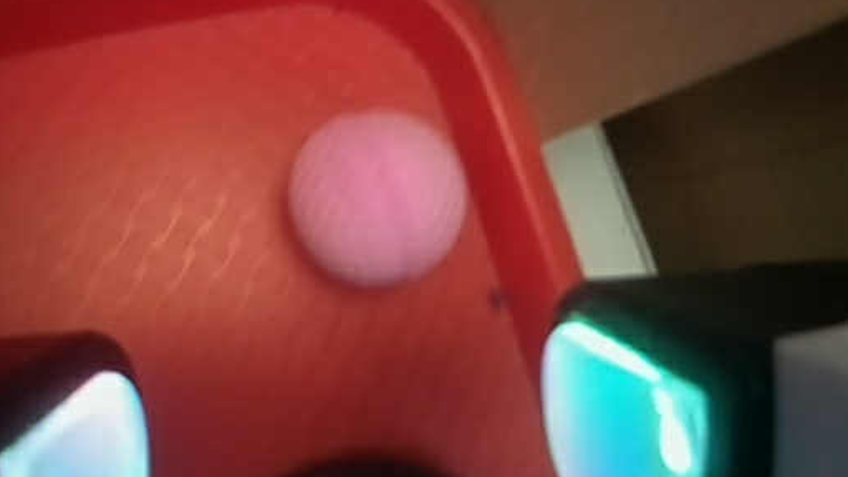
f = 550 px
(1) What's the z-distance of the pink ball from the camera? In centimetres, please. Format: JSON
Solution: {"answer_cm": 11.7}
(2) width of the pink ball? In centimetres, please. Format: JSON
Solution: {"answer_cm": 4.2}
